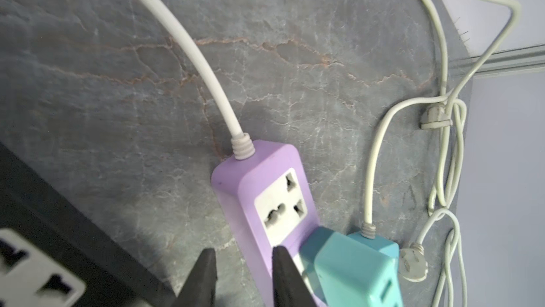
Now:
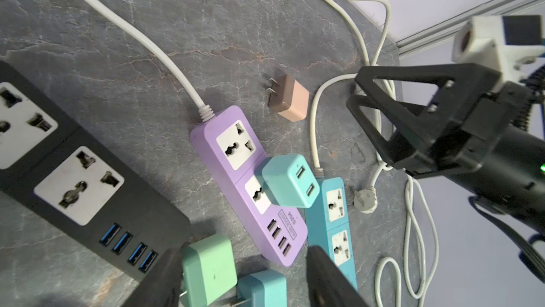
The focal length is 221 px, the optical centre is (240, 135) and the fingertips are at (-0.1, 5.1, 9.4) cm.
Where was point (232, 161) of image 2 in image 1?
[271, 234]
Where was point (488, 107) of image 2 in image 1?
out of view
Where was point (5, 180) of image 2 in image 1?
out of view
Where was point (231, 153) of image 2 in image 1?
[272, 222]
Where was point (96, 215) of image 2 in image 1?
out of view
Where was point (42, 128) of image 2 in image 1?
out of view
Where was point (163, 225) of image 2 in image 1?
out of view
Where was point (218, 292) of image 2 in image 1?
out of view
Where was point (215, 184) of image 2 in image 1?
[236, 248]
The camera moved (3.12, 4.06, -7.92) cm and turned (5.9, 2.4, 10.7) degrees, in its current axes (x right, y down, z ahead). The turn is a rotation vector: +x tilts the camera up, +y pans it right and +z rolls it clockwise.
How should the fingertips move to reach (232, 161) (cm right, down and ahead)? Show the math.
In image 1: (271, 234)
Lens distortion: small
Corrected for the turn = (271, 234) rotated by (-5.9, -2.4, -10.7) degrees = (284, 255)
Parallax in y = 255 − 161 = 94 px
Pixels from centre = 255 − 135 = 120 px
Depth = (focal length × move down − pixels from centre × move ahead) / parallax = (221 × 4.06 − 120 × (-7.92)) / 94 = (897.26 − (-950.4)) / 94 = 1847.66 / 94 = 19.7 cm
Right of the camera = (x − centre x) × depth / focal length = (232 − 240) × 19.7 / 221 = -0.7 cm
Down from the camera = (y − centre y) × depth / focal length = (161 − 135) × 19.7 / 221 = 2.3 cm
From the fingertips = (right, down, depth) − fingertips = (-0.7, 2.3, 19.7) − (-0.1, 5.1, 9.4) = (-0.6, -2.8, 10.3) cm
Between the fingers? no
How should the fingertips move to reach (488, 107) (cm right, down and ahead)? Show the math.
In image 1: out of view, so can't triangulate
Depth by eye ≈ 15.2 cm
Right of the camera = (x − centre x) × depth / focal length = (488 − 240) × 15.2 / 221 = 17.1 cm
Down from the camera = (y − centre y) × depth / focal length = (107 − 135) × 15.2 / 221 = -1.9 cm
From the fingertips = (right, down, depth) − fingertips = (17.1, -1.9, 15.2) − (-0.1, 5.1, 9.4) = (17.2, -7.0, 5.8) cm
Between the fingers? no
